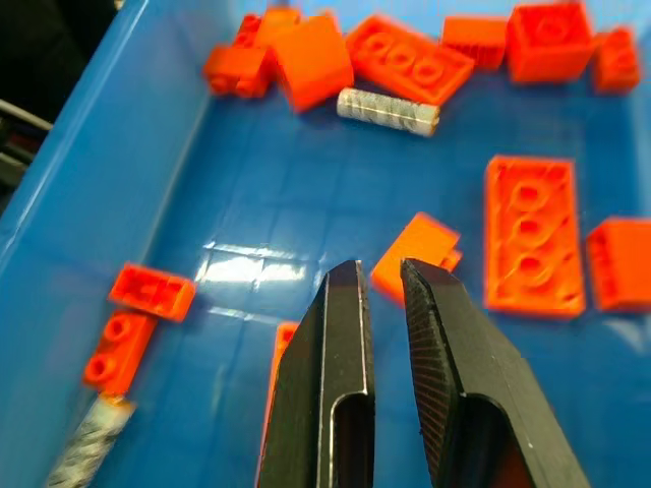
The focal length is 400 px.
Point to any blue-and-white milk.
I don't see the blue-and-white milk anywhere in the frame.
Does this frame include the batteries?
Yes.
